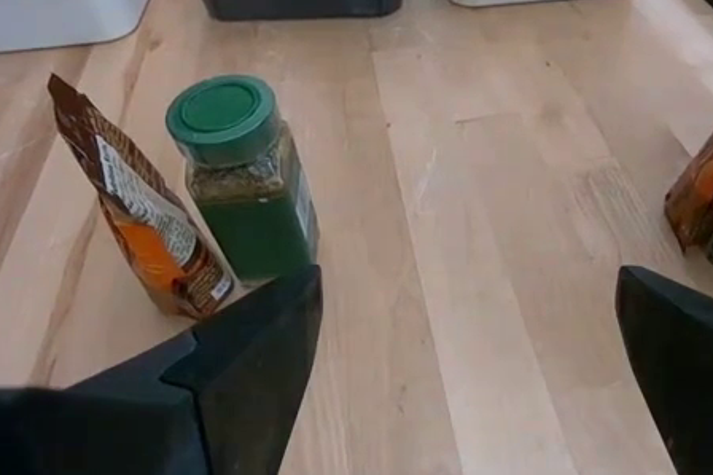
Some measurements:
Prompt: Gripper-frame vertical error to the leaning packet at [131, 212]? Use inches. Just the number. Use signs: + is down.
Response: 0.8

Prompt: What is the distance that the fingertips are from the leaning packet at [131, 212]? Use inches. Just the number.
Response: 6.0

